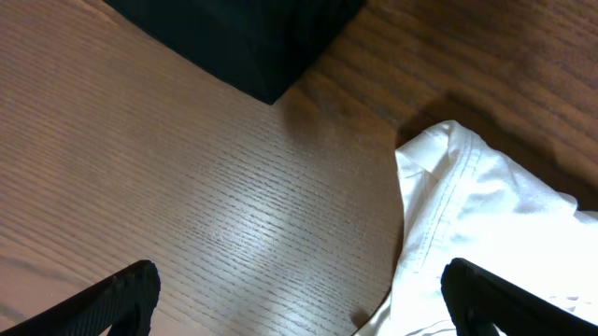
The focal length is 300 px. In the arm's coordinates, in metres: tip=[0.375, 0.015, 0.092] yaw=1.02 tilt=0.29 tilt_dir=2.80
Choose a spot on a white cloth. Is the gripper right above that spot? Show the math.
White cloth: pixel (489, 217)
Spot straight below the gripper: (309, 194)
Offset right in the image ≈ 0.100 m
Offset up in the image ≈ -0.003 m
Image right, in the arm's axes = (cos(yaw), sin(yaw)) = (cos(1.02), sin(1.02)) = (0.523, 0.852)
Image up, in the arm's axes = (-sin(yaw), cos(yaw)) = (-0.852, 0.523)
Move = offset right × image right + offset up × image up = 0.100 × (0.523, 0.852) + (-0.003) × (-0.852, 0.523) = (0.055, 0.084) m
Goal = tip + move = (0.375, 0.015) + (0.055, 0.084) = (0.430, 0.099) m
Length of the move = √(0.055² + 0.084²) = 0.100 m
Lined up (within 0.02 m)? 0.100 ≥ 0.02, so no
